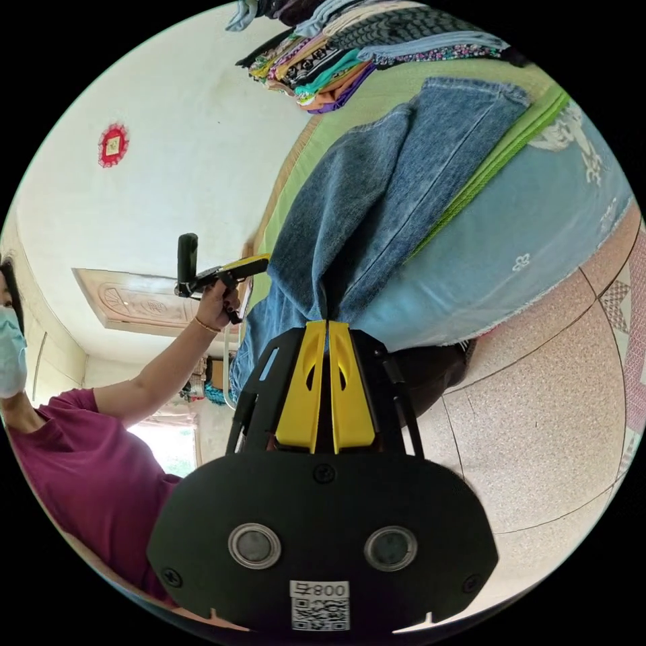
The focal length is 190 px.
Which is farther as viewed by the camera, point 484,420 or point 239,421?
point 484,420

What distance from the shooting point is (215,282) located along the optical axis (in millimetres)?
322

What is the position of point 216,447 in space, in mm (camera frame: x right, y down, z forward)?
(-1642, 1782, 2226)

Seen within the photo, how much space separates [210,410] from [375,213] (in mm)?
3305

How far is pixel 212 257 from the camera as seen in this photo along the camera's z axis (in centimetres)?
114.1

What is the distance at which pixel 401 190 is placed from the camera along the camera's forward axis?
0.154 m

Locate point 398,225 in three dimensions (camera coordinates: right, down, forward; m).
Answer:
(0.066, -0.094, 0.151)

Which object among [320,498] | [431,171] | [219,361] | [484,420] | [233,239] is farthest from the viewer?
[219,361]

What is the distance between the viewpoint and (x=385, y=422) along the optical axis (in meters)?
0.064

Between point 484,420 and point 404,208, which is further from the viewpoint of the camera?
point 484,420

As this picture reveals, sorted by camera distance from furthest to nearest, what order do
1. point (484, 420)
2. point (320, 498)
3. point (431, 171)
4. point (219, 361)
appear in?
point (219, 361) → point (484, 420) → point (431, 171) → point (320, 498)

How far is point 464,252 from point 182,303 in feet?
6.538

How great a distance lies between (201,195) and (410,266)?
1.212 m

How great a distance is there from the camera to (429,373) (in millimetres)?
339

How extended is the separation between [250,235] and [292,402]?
1271mm

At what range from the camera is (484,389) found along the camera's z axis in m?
0.481

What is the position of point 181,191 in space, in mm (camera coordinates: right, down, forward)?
(-813, -769, 704)

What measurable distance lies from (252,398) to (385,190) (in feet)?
0.749

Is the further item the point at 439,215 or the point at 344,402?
the point at 439,215

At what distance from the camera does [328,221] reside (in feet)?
0.611

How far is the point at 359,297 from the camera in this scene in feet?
0.641

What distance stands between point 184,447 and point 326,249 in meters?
3.483

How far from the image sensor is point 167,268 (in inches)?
43.30
